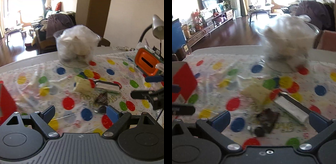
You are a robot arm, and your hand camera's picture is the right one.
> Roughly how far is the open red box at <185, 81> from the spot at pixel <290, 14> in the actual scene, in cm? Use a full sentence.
Going straight from the open red box at <185, 81> to the spot at pixel <290, 14> covers 173.6 centimetres.
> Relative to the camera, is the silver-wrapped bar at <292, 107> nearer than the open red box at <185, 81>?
Yes
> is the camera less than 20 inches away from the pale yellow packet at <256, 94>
Yes
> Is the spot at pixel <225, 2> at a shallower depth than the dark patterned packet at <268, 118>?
No
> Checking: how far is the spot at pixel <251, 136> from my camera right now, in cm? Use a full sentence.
The distance from the camera to the spot at pixel <251, 136> is 27.8 centimetres.
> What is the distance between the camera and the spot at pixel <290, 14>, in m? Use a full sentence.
The spot at pixel <290, 14> has a depth from the camera of 1.571 metres.
